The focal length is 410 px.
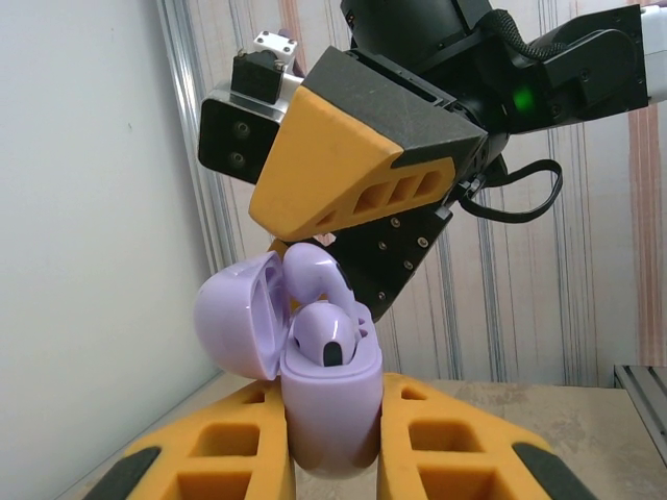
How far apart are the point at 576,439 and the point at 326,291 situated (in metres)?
0.566

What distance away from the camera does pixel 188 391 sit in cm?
88.1

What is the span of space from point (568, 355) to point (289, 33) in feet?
2.474

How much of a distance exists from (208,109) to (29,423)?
647 mm

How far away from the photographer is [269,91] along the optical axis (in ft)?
0.632

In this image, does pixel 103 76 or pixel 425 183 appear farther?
pixel 103 76

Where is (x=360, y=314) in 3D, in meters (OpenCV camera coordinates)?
(0.007, 0.015, 0.091)

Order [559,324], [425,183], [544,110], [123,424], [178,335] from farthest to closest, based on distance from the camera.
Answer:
[178,335] → [123,424] → [559,324] → [544,110] → [425,183]

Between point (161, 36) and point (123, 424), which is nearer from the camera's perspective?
point (123, 424)

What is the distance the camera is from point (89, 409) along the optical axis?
2.222 ft

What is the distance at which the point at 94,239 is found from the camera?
2.304ft

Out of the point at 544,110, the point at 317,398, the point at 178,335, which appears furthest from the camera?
the point at 178,335

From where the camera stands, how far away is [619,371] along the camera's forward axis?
633 millimetres

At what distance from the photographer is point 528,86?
221 mm

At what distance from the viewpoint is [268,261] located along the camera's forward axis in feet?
0.299

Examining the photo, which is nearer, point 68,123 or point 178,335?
point 68,123

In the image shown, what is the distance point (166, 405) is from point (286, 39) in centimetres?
81.4

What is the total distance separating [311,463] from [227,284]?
3.7cm

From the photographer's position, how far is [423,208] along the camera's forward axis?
17.2cm

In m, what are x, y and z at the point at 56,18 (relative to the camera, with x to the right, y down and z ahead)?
(-0.455, -0.382, 0.671)

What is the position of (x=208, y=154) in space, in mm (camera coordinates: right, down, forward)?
(-62, -47, 207)

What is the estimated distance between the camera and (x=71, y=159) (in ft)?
2.210

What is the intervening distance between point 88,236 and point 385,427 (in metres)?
0.757
